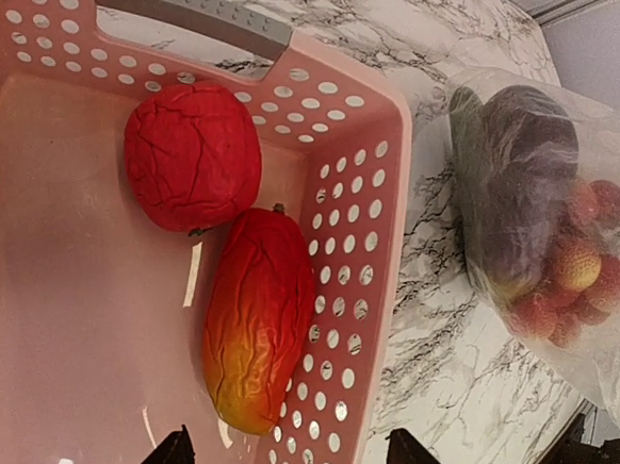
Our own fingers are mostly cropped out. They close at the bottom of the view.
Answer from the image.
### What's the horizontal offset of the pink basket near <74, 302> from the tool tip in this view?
10.7 centimeters to the left

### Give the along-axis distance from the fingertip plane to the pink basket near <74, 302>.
around 7.3 centimeters

